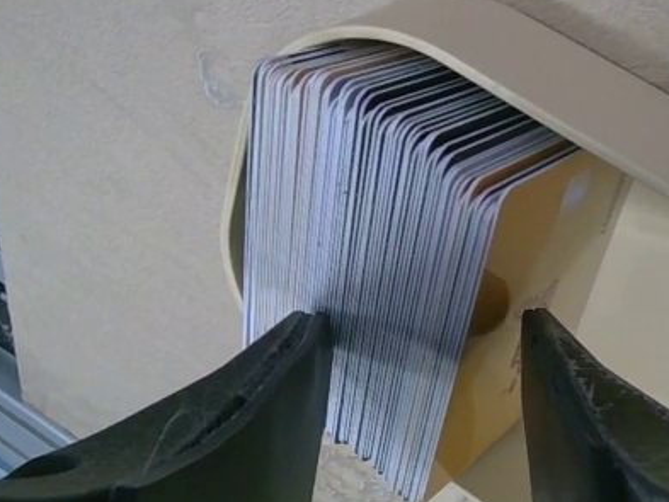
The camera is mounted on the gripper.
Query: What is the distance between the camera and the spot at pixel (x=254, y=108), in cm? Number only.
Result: 13.7
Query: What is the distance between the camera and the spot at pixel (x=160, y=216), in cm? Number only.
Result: 26.7
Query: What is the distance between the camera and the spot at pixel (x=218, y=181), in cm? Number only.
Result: 24.2
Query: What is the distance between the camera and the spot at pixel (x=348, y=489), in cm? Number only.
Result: 28.5
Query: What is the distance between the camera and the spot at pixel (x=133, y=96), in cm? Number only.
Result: 24.5
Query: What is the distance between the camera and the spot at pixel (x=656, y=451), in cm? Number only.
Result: 7.4
